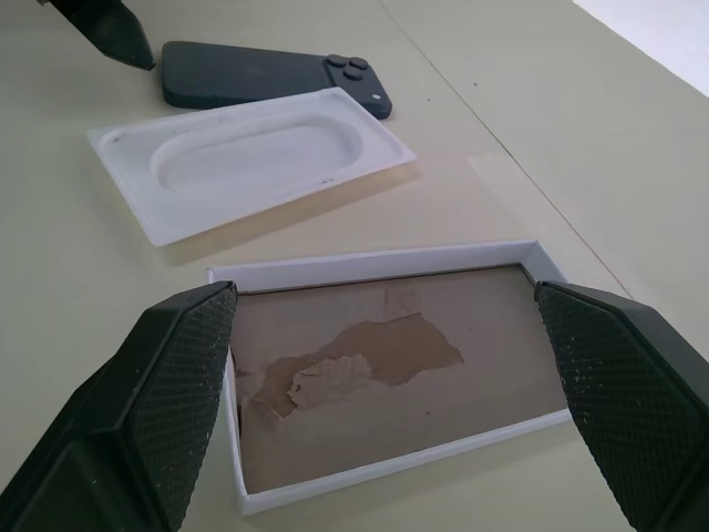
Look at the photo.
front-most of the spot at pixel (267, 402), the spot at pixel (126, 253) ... the spot at pixel (267, 402)
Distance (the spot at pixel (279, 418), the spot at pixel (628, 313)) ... 0.134 m
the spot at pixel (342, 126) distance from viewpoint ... 0.314 m
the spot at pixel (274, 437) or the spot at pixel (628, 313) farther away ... the spot at pixel (274, 437)
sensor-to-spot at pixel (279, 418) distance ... 0.172 m
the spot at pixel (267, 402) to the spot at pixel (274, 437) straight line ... 0.014 m
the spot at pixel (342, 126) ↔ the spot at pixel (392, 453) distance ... 0.226 m
